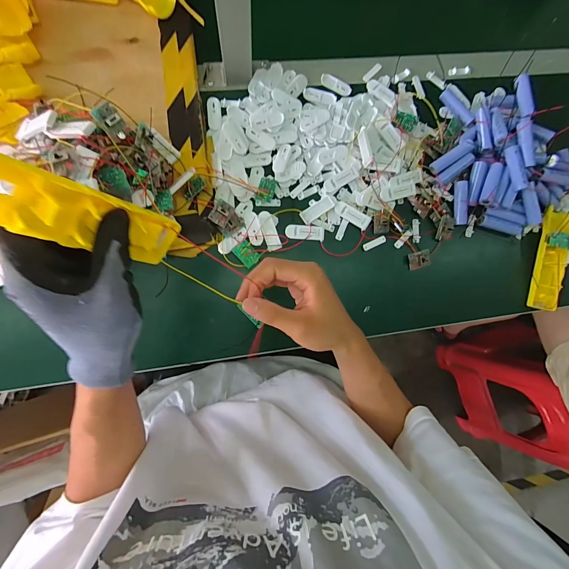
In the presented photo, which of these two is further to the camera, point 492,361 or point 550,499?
point 550,499

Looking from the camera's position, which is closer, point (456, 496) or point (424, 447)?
point (456, 496)

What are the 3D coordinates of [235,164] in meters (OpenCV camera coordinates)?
(-0.070, -0.171, 0.426)

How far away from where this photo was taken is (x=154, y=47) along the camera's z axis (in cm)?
42.1

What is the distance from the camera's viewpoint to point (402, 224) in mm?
441

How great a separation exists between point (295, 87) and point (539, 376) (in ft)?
2.994

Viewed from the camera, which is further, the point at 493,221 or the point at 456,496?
the point at 493,221

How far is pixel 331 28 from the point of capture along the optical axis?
61.8 centimetres

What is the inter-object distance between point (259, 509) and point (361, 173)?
44.2 cm

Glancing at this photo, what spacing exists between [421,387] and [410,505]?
3.499 feet

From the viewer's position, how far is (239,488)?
1.034 feet

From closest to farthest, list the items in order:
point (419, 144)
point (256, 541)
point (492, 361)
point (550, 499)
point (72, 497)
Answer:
point (256, 541) → point (72, 497) → point (419, 144) → point (492, 361) → point (550, 499)

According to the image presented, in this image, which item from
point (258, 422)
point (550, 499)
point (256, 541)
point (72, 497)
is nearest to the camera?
point (256, 541)

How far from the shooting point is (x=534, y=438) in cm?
88.7

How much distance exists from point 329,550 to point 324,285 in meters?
0.208

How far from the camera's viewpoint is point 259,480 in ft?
1.022

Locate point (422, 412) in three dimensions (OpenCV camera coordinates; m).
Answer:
(0.162, 0.151, 0.351)

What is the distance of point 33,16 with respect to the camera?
1.313 feet

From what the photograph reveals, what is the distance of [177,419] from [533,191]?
0.611 m

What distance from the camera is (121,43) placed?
0.417 metres

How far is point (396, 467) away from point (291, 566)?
0.398 ft

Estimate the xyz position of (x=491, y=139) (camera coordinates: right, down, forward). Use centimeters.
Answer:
(29.8, -20.8, 43.0)

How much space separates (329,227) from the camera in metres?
0.448
